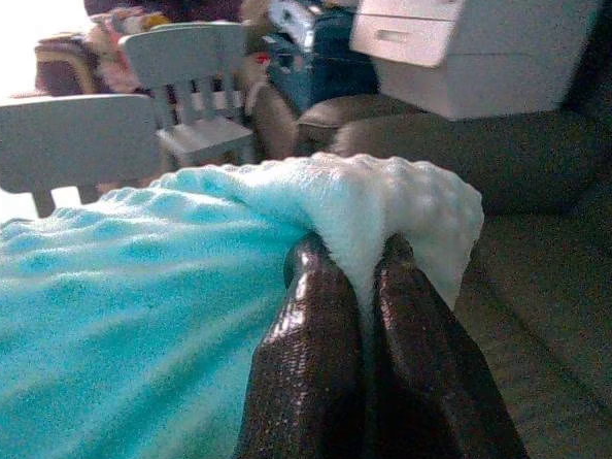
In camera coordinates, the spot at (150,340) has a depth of nine centimetres.
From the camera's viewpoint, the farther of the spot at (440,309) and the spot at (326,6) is the spot at (326,6).
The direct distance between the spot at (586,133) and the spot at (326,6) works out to sixty-eight centimetres.
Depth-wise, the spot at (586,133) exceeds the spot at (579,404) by thirty-four centimetres.
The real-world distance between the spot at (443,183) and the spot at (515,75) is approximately eighty-two centimetres.
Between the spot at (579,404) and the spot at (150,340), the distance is fifty-seven centimetres.
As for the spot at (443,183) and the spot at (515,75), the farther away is the spot at (515,75).
